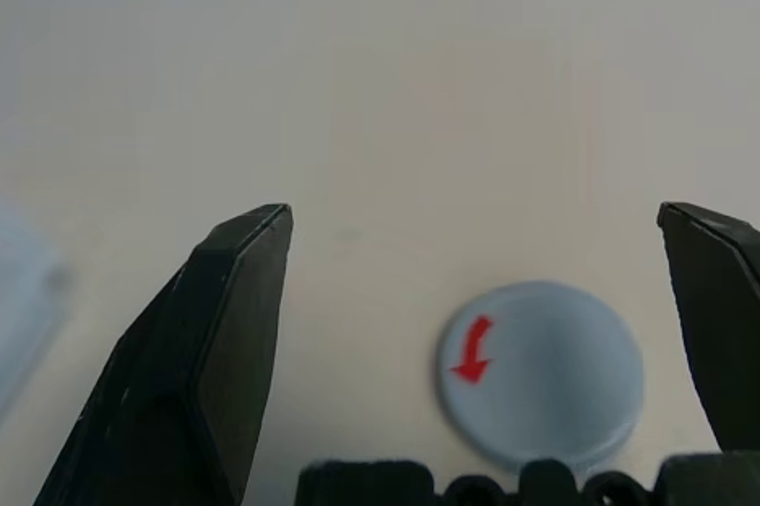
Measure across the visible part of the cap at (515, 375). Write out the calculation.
Real size ≈ 4.9 cm
Endpoints: (434, 374), (643, 379)
Size in the image = √((643 − 434)² + (379 − 374)²) = 209 px
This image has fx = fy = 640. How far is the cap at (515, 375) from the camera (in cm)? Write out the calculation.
Distance = focal length × real size / size in the image = 640 × 4.9 / 209 = 15.0 cm
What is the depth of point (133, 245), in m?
0.20
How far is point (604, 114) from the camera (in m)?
0.21
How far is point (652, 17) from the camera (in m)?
0.25
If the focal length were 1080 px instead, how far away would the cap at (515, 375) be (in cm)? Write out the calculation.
Distance = focal length × real size / size in the image = 1080 × 4.9 / 209 = 25.3 cm
